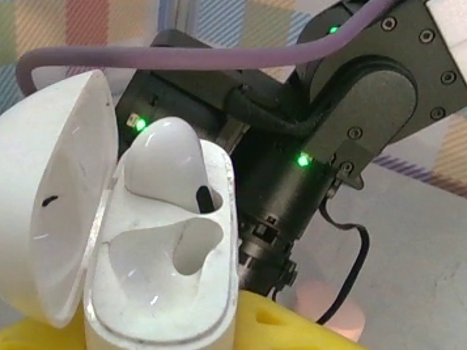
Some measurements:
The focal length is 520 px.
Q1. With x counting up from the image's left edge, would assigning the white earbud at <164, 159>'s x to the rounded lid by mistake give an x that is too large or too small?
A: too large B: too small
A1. A

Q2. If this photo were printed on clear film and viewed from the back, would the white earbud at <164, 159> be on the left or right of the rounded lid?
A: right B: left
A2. B

